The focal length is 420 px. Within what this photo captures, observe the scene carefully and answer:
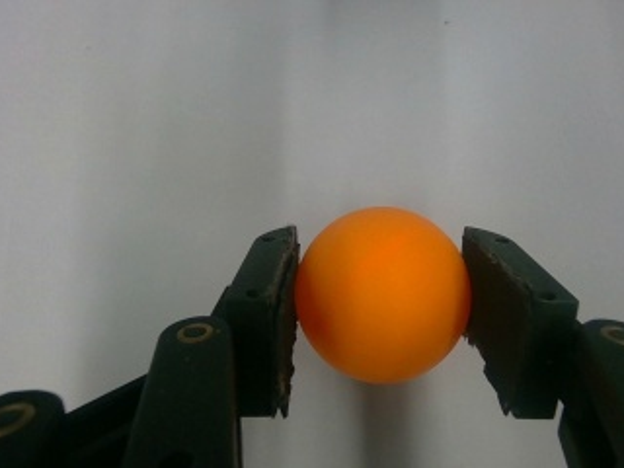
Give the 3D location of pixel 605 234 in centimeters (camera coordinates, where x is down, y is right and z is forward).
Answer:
(0.0, 9.6, 13.0)

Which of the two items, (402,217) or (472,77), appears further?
(472,77)

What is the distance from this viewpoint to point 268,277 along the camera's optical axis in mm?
79

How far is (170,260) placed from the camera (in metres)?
0.149

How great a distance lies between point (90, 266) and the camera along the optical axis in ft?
0.500

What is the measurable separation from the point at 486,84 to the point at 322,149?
0.204 feet

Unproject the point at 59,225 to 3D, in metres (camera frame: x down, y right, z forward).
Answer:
(-0.003, -0.089, 0.157)

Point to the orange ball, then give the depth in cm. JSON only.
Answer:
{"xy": [383, 293], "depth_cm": 7.7}

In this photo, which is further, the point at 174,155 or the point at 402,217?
the point at 174,155

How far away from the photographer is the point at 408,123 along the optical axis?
0.479ft

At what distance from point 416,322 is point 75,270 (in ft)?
0.415

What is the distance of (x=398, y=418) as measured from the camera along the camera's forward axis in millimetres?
130

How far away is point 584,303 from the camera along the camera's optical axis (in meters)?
0.128

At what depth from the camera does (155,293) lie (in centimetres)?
14.7

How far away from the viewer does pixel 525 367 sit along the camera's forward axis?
7.0 centimetres

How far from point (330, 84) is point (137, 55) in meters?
0.075

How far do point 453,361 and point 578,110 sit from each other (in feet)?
0.315
